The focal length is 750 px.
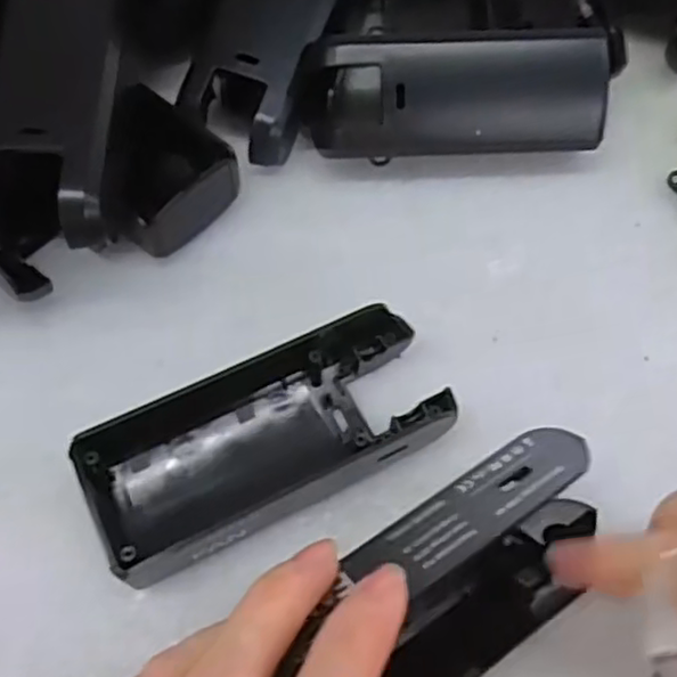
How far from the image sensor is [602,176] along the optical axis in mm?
294

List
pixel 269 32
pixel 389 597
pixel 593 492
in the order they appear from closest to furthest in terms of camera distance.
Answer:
pixel 389 597 < pixel 593 492 < pixel 269 32

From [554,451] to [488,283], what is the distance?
0.09 metres

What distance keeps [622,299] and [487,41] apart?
10.4 cm

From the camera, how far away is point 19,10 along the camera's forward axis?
0.26 meters

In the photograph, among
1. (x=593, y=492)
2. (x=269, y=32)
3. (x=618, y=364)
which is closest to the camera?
(x=593, y=492)

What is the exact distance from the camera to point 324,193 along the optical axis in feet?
0.95

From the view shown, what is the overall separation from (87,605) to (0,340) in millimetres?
99

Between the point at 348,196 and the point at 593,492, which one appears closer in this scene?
the point at 593,492

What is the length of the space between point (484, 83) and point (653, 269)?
0.301 feet

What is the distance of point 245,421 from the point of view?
24.4 cm

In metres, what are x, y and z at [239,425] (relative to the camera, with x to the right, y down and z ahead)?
(-0.032, 0.028, 0.243)

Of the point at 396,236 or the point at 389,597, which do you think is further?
the point at 396,236

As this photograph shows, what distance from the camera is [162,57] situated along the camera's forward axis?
11.70 inches

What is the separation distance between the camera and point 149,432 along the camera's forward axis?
0.782 feet

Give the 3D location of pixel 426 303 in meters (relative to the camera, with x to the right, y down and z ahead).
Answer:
(0.032, -0.012, 0.268)

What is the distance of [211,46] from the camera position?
10.99 inches

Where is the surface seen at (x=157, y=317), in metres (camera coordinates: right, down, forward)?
(-0.064, -0.007, 0.266)

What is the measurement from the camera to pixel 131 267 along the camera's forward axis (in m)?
0.28

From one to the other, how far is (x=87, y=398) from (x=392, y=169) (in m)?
0.14

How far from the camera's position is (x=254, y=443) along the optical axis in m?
0.24

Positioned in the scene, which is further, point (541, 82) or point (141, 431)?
point (541, 82)

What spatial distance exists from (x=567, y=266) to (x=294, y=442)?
120 mm
